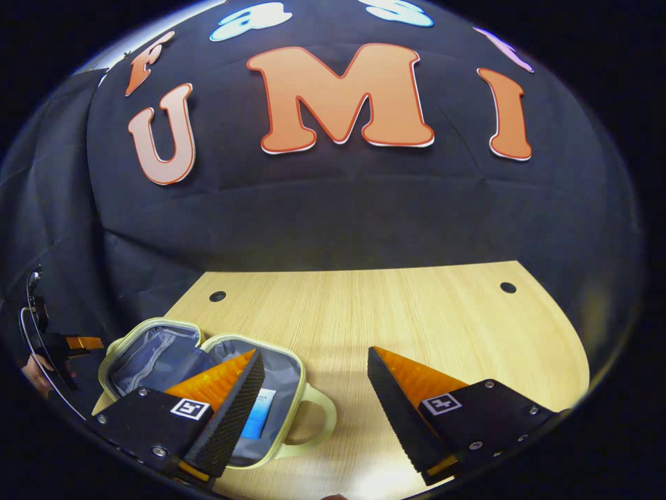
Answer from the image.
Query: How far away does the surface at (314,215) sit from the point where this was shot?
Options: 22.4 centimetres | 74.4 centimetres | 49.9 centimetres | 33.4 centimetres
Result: 49.9 centimetres
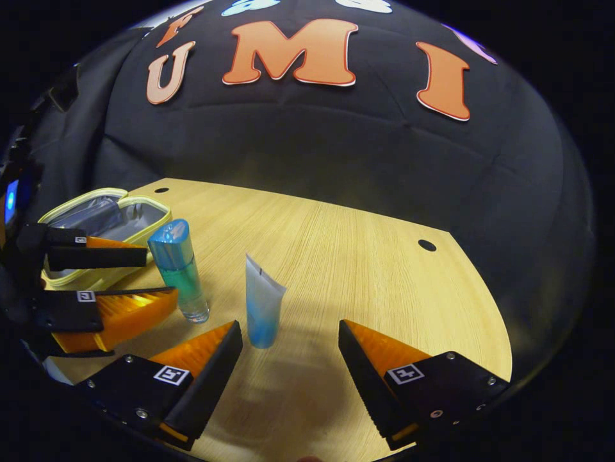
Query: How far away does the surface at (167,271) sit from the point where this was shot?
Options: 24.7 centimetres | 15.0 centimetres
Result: 15.0 centimetres
